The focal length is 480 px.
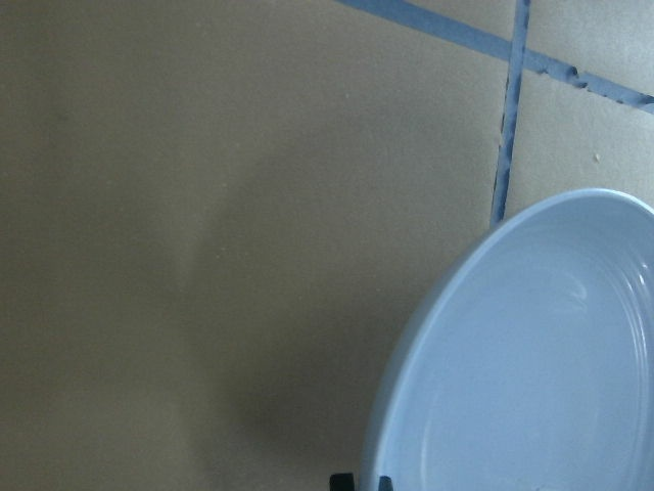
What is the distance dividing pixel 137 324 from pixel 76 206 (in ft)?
0.143

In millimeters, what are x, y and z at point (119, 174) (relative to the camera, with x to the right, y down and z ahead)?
(-67, -24, 154)

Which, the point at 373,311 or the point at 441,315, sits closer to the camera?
the point at 441,315

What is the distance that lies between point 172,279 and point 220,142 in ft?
0.168

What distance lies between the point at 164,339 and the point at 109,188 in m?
0.054

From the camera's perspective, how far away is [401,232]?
213 millimetres

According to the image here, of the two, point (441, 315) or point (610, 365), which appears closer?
point (441, 315)

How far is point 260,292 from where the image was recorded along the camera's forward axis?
0.183m

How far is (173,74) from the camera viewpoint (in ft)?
0.521

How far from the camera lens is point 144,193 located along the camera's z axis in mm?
158

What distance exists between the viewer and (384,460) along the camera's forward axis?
171 mm

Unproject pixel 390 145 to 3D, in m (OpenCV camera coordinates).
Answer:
(0.027, -0.044, 0.206)

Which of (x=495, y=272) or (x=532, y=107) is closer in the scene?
(x=495, y=272)

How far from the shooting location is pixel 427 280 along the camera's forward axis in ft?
0.734

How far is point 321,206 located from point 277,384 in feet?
0.241

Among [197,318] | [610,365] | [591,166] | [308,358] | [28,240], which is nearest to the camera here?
[28,240]

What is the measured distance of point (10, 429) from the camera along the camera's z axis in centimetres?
14.6

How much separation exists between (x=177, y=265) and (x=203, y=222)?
0.69 inches

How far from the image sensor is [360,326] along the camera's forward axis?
0.679 ft

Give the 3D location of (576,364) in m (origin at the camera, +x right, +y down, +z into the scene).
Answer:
(0.116, 0.054, 0.221)

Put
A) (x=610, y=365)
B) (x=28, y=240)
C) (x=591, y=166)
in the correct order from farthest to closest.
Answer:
(x=591, y=166), (x=610, y=365), (x=28, y=240)

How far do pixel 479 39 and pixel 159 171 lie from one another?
0.529ft

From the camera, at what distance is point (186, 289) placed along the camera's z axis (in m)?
0.169
